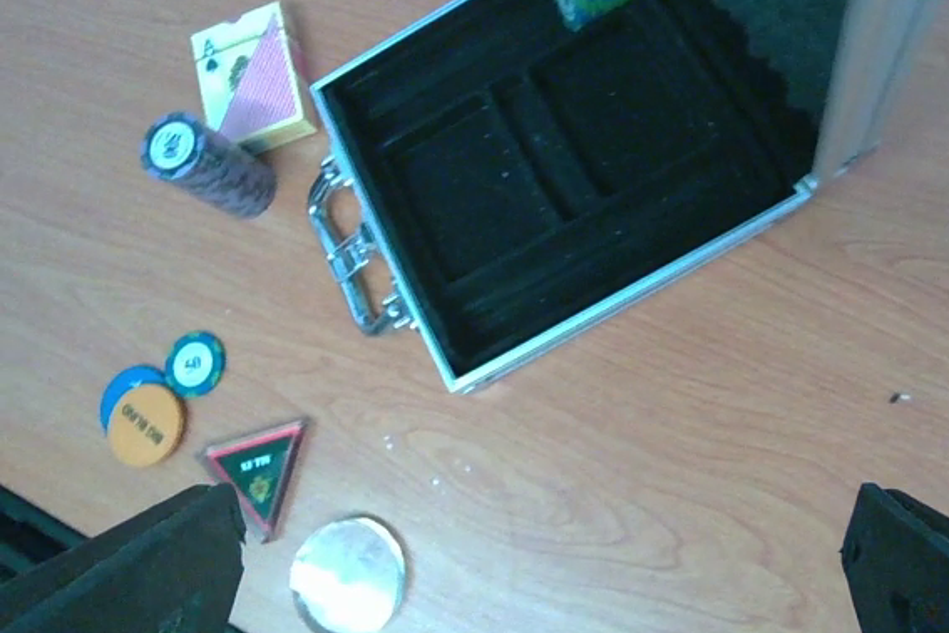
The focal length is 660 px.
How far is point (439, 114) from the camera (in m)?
0.39
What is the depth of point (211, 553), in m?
0.09
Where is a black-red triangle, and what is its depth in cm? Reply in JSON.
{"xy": [255, 461], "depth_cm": 37.5}
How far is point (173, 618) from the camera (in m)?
0.08
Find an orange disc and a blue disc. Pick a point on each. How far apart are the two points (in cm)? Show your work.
Orange disc: at (146, 422), depth ~ 38.8 cm
Blue disc: at (198, 357), depth ~ 39.7 cm
Offset across the image ~ 4.7 cm
Depth offset = 39.7 - 38.8 = 0.9 cm
Distance = sqrt(offset across the image**2 + depth offset**2) = sqrt(4.7**2 + 0.9**2) = 4.8 cm
